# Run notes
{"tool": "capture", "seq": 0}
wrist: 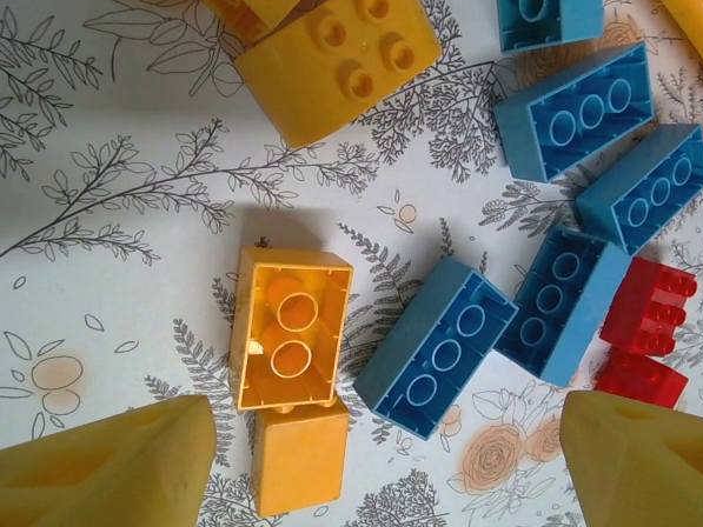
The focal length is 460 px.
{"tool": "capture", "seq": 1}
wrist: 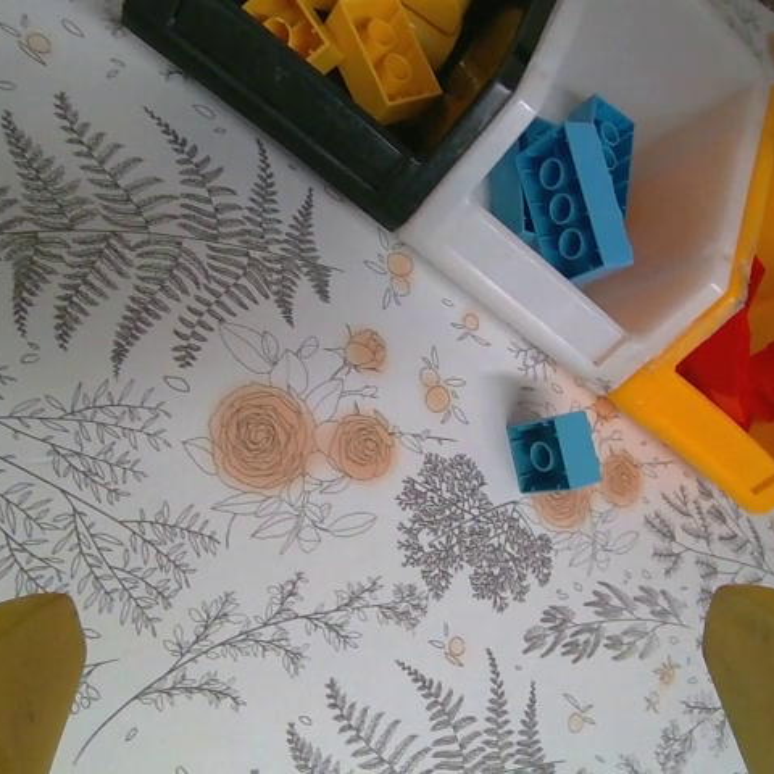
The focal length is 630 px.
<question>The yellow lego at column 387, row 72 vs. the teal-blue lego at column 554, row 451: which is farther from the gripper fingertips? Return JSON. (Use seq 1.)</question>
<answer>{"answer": "yellow lego"}</answer>
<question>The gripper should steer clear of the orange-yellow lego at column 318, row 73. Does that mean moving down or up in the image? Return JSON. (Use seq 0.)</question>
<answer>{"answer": "down"}</answer>
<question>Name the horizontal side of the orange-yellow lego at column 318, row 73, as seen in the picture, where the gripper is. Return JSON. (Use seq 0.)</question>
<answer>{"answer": "right"}</answer>
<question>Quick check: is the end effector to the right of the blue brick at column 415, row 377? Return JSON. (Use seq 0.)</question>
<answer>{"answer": false}</answer>
